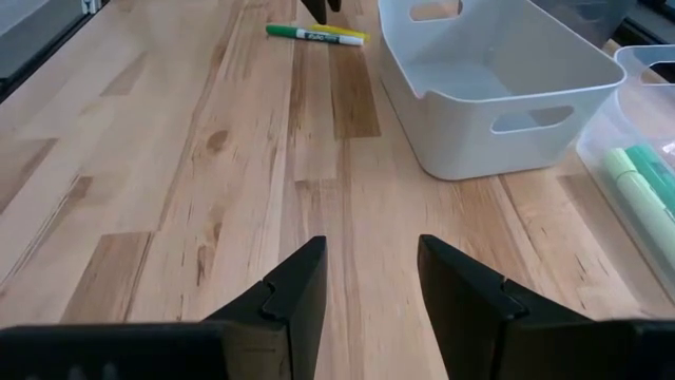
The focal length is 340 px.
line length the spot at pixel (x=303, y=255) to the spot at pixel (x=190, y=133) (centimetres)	28.3
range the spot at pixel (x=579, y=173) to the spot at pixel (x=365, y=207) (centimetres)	18.1
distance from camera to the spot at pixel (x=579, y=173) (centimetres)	27.9
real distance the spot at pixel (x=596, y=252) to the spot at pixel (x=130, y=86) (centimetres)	47.5
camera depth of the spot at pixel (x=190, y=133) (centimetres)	32.6
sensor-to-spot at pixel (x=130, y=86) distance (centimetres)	38.7
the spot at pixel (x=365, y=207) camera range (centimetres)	26.0
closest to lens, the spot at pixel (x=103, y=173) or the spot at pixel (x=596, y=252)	spot at pixel (x=596, y=252)
